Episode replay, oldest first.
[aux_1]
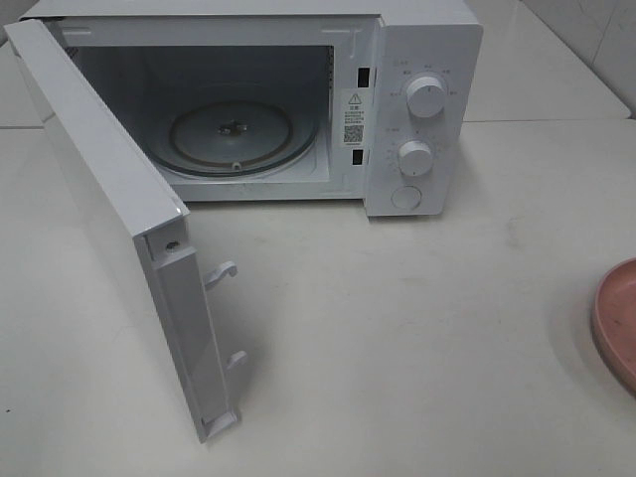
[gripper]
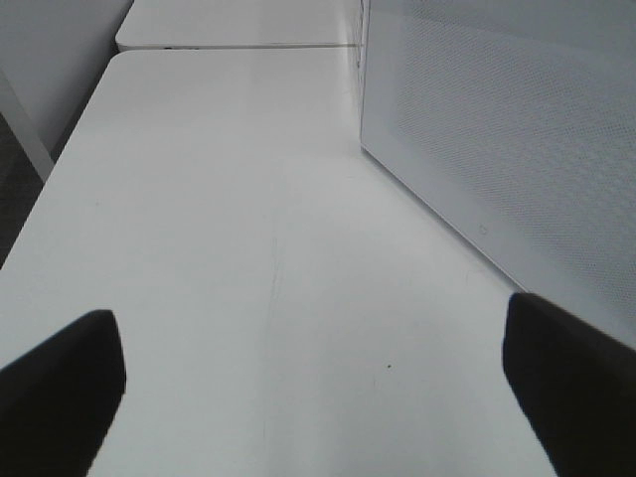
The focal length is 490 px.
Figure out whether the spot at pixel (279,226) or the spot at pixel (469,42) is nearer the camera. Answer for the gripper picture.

the spot at pixel (469,42)

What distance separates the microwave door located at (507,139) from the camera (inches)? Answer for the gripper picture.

14.2 inches

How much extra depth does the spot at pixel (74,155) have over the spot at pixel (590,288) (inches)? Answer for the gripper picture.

8.5 inches

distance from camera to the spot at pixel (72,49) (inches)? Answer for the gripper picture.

25.6 inches

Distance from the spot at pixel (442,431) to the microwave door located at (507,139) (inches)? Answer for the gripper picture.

8.4 inches

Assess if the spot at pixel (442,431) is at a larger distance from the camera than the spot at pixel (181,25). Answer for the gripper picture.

no

